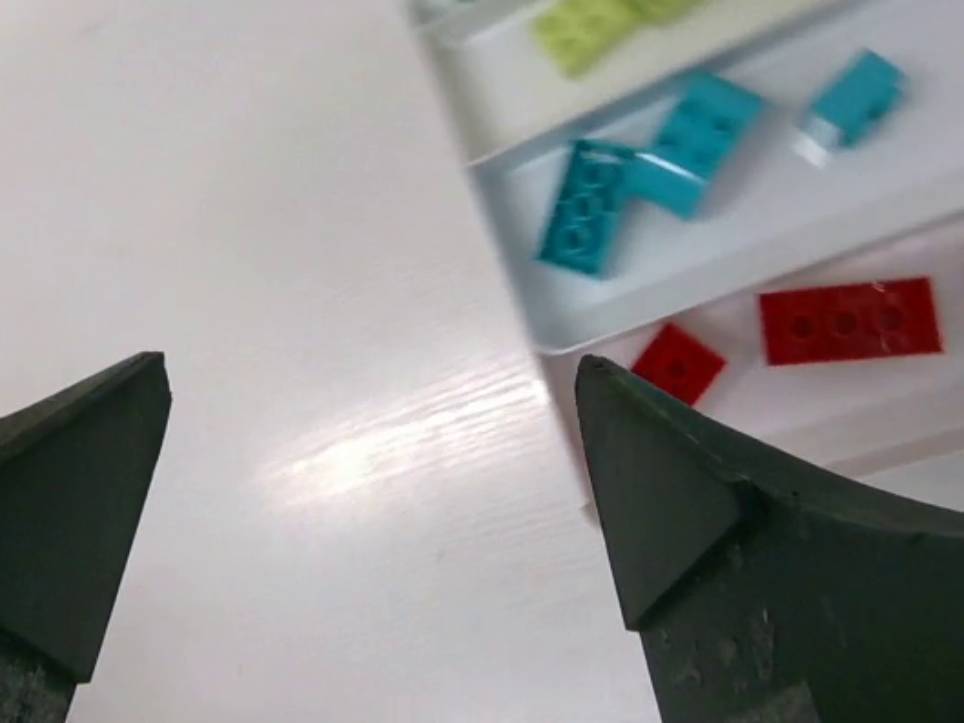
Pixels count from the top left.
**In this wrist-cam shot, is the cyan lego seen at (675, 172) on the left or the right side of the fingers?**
Right.

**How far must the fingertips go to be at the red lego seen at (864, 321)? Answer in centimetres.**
24.6 cm.

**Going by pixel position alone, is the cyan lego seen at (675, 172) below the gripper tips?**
No.

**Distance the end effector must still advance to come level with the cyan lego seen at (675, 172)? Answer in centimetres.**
15.7 cm.

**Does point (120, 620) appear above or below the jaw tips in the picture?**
Below.

